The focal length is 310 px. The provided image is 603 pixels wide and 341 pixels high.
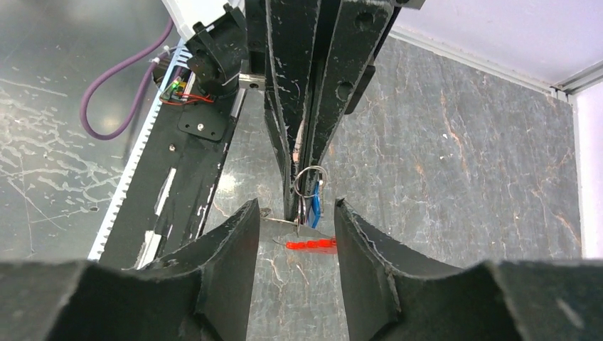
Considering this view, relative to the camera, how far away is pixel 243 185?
47.7 cm

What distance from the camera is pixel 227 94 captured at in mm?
489

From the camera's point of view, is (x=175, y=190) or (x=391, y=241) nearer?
(x=391, y=241)

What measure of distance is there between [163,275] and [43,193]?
1.549 feet

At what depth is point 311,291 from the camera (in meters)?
0.459

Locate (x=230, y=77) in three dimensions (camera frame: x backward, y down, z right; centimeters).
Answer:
(-39.3, -12.1, -9.0)

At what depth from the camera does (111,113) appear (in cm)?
45.7

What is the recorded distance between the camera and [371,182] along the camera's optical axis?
529 mm

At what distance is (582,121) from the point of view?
2.261ft

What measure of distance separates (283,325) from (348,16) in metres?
0.427

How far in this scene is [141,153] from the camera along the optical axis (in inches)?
17.79

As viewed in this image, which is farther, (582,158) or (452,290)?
(582,158)

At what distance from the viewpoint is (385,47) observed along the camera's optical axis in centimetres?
61.2

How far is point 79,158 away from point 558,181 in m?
0.868

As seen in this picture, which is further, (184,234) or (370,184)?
(370,184)

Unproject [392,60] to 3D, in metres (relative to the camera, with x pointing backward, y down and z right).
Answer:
(-0.608, -0.220, 0.183)

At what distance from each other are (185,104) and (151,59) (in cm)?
9.9

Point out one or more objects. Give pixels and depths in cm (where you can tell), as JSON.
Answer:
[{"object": "keyring", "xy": [307, 186]}, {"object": "red tag", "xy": [312, 245]}, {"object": "blue key", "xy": [315, 206], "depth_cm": 17.1}]
